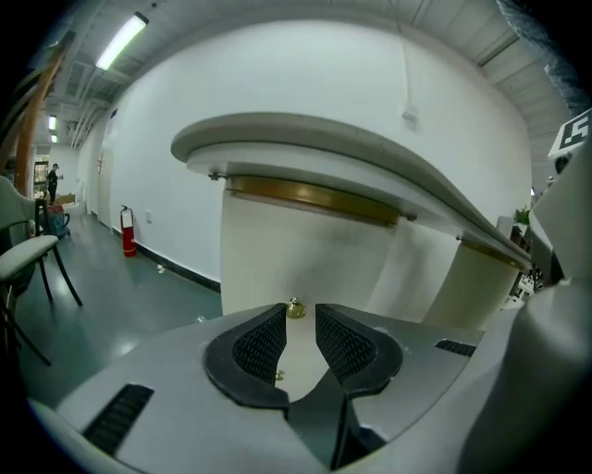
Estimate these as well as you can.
Input: Camera distance of the small brass knob at <296, 310>?
Output: Approx. 0.136 m.
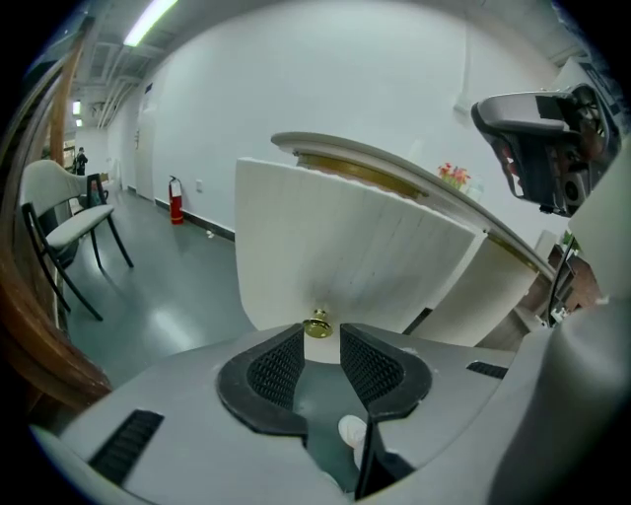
Input: Camera distance of the spot at pixel <211, 325>?
Output: Approx. 0.622 m.
